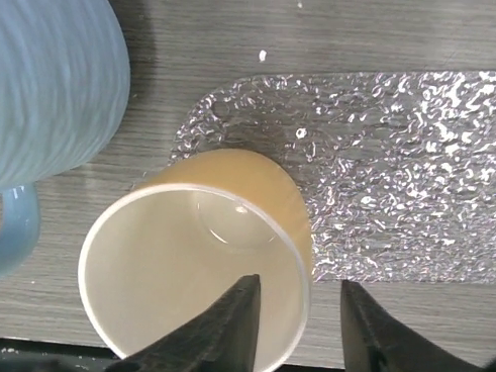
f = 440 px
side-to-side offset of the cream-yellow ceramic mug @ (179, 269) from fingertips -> 5.6 centimeters to the left.
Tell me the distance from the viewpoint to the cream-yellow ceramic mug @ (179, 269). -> Roughly 20.2 centimeters from the viewpoint.
